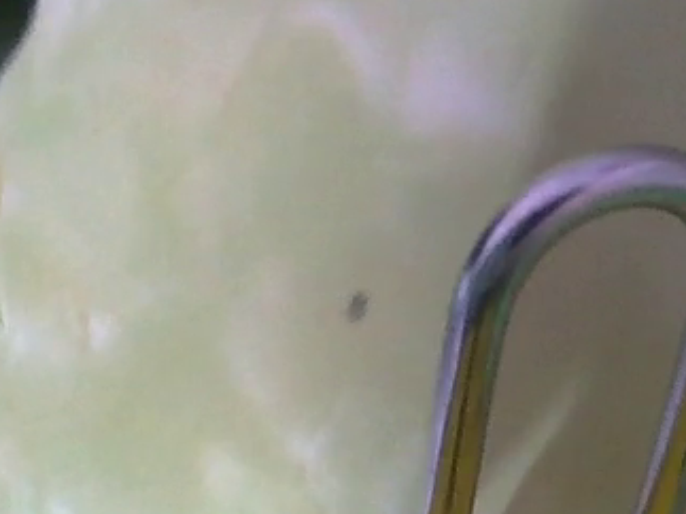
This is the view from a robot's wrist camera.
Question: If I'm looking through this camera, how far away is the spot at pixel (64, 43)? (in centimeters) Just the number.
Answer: 11

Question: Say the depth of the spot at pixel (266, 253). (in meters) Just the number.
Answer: 0.10

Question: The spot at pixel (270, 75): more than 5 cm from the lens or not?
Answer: yep

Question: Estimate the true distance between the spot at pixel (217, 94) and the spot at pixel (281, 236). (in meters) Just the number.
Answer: 0.02

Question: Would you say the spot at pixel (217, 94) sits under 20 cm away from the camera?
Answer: yep

